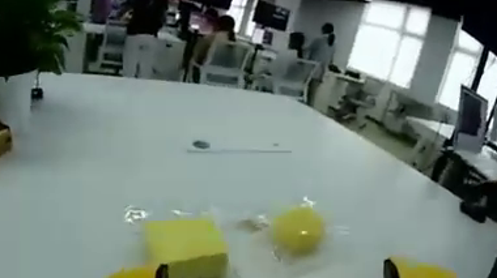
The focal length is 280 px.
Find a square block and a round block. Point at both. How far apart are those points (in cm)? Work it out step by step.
Square block: at (186, 251), depth: about 27.2 cm
Round block: at (297, 229), depth: about 37.2 cm
Difference across the image: about 12.8 cm
Depth difference = 37.2 - 27.2 = 10.0 cm
Distance = sqrt(difference across the image^2 + depth difference^2) = sqrt(12.8^2 + 10.0^2) = 16.2 cm
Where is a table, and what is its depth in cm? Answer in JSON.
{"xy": [49, 202], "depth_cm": 28.8}
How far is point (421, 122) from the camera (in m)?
2.28
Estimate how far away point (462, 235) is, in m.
0.53
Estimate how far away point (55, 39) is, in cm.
42.3
